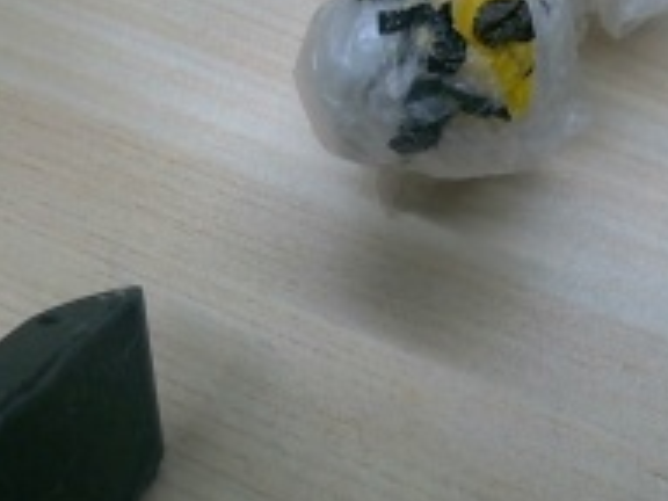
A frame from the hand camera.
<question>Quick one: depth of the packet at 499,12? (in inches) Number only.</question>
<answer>3.2</answer>
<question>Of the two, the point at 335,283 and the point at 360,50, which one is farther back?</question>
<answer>point at 335,283</answer>
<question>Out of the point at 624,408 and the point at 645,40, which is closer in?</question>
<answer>point at 624,408</answer>
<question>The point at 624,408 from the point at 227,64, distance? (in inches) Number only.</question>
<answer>3.3</answer>
